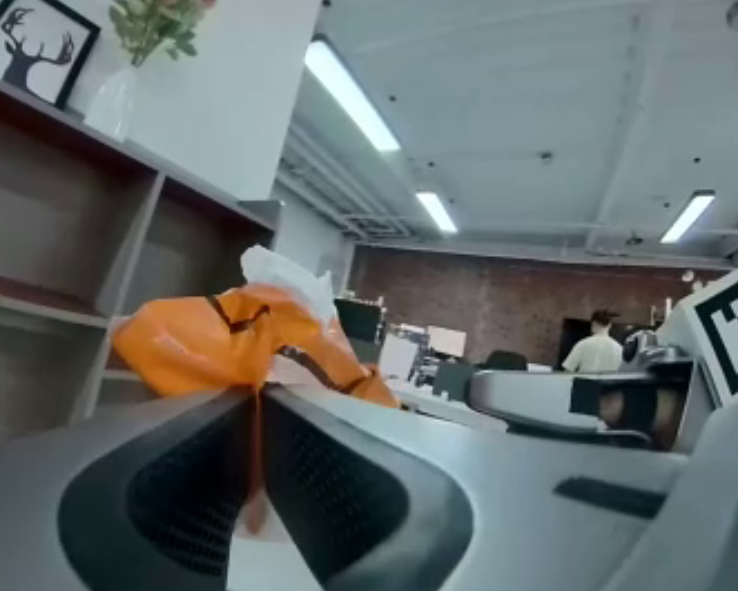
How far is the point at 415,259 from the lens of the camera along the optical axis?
6121 mm

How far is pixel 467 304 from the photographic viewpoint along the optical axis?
19.409 ft

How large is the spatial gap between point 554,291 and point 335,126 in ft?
14.53

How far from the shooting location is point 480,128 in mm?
2923

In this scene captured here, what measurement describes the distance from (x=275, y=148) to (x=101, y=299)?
1.796ft

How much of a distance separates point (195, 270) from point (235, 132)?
0.31m

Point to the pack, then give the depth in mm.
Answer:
[235, 337], 115 mm

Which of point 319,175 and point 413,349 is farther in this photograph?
point 319,175

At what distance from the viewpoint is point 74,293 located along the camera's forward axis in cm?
38.8

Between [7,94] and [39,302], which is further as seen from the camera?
[39,302]

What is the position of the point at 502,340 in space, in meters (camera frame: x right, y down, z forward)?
(2.149, 0.747, 5.703)

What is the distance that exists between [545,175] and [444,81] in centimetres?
187.2

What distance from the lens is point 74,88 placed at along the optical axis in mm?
298

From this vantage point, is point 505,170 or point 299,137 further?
point 505,170

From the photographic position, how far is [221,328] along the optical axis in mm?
114

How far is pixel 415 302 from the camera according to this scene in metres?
6.17

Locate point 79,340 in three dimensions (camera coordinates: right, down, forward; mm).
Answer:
(-395, 88, 368)

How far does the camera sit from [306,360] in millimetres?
134
